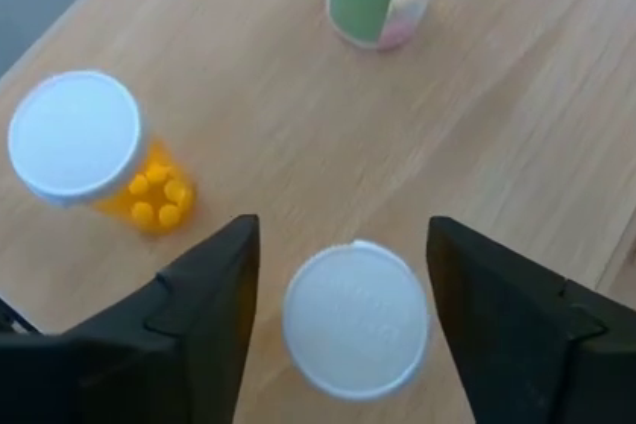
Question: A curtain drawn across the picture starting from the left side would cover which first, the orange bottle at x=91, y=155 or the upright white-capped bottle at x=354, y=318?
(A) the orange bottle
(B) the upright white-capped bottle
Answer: A

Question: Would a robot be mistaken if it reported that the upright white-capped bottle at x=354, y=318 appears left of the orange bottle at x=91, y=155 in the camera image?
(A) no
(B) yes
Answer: B

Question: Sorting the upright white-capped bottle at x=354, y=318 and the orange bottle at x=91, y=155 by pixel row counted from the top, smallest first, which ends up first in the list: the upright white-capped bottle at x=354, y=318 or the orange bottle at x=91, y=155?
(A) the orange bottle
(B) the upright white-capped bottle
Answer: A

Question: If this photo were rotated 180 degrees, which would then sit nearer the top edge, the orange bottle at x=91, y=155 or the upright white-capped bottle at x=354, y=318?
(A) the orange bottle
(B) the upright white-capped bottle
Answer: B

